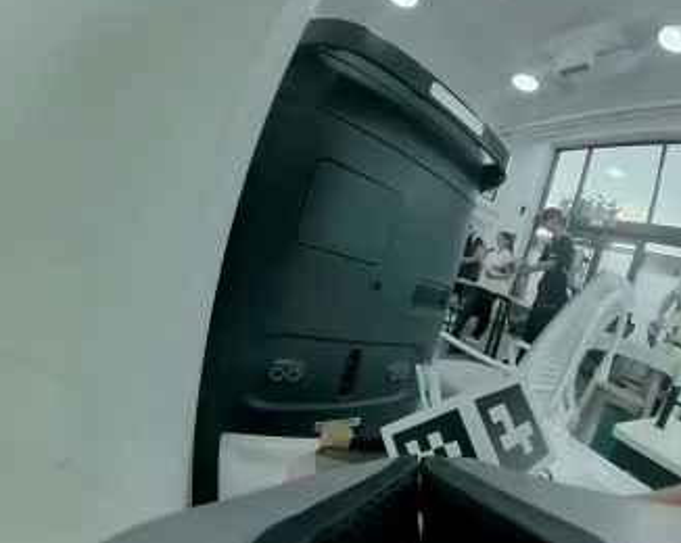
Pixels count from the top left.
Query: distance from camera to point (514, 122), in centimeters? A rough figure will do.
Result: 618 cm
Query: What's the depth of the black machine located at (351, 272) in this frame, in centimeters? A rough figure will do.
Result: 49 cm
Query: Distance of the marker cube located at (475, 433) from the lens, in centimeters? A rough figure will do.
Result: 14 cm
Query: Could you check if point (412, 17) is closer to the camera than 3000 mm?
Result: No
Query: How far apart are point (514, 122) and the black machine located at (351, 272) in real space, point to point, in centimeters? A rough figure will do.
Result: 770 cm
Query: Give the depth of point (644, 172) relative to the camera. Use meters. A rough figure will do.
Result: 4.06 m
